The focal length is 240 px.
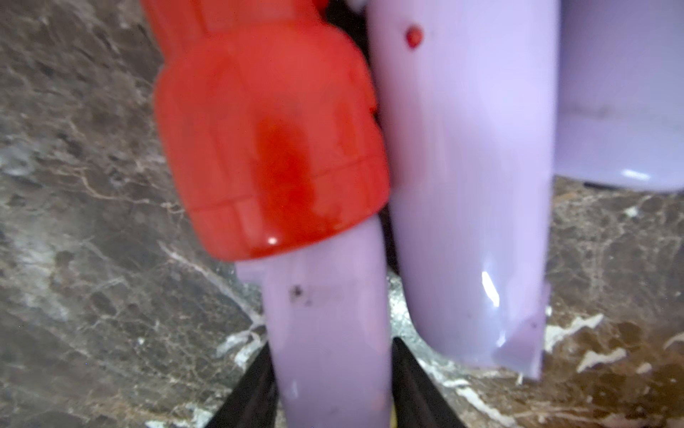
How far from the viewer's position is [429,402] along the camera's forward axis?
63mm

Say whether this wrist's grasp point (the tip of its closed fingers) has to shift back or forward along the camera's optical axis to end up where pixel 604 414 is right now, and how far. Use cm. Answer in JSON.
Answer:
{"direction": "forward", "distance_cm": 2.2}

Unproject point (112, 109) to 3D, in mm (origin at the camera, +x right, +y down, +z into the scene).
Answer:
(-69, -30, 74)

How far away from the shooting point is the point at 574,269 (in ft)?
0.308

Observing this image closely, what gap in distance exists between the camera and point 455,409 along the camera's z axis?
0.374 feet

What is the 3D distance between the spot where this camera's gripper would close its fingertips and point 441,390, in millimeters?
57

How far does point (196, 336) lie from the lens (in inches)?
3.89

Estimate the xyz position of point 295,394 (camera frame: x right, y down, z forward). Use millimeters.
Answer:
(-11, 48, 67)

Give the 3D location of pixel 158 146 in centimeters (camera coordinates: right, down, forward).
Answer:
(-5.7, -2.0, 7.8)

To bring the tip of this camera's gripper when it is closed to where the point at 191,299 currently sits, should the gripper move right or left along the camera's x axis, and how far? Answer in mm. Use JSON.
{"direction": "left", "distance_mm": 57}

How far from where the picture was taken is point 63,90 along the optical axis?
0.238 ft

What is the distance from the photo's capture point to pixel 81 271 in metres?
0.090

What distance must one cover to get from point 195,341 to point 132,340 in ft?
0.084

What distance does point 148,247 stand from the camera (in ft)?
0.287

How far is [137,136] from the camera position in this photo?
76 millimetres

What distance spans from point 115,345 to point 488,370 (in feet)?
0.529

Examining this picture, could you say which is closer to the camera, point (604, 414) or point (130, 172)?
point (130, 172)

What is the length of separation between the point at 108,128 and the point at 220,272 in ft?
0.185

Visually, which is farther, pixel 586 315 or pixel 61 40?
pixel 586 315

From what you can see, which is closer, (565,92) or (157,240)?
(565,92)

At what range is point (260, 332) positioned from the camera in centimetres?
9.9

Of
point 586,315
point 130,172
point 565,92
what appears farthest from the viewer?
point 586,315

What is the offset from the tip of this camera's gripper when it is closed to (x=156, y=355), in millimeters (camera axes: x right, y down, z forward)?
(-76, 6, 6)

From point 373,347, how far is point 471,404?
0.089m

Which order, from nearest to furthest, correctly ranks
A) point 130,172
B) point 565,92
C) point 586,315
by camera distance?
1. point 565,92
2. point 130,172
3. point 586,315

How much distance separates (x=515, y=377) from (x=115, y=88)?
0.186 meters
